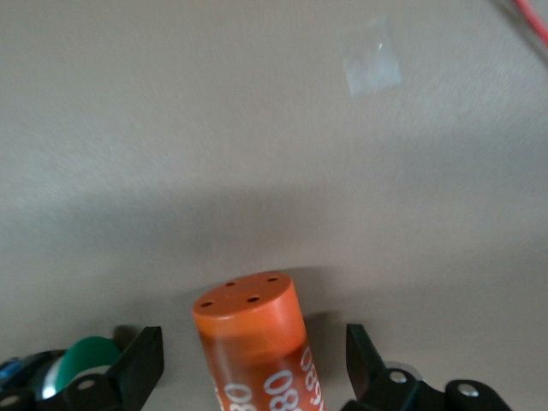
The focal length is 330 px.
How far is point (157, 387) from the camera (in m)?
0.179
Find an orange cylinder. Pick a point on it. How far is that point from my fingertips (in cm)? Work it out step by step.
Where the fingertips would meet: at (255, 334), depth ≈ 16.4 cm
Orange cylinder: at (250, 324), depth ≈ 12.7 cm
Forward = object depth − fingertip depth = 12.7 − 16.4 = -3.7 cm
Right of the fingertips ≈ 0.0 cm
Down from the fingertips ≈ -1.8 cm
Straight-line distance = √(forward² + right² + down²) = √((-3.7)² + 0.0² + (-1.8)²) = 4.1 cm
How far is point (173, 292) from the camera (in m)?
0.170
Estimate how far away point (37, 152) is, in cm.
16.5
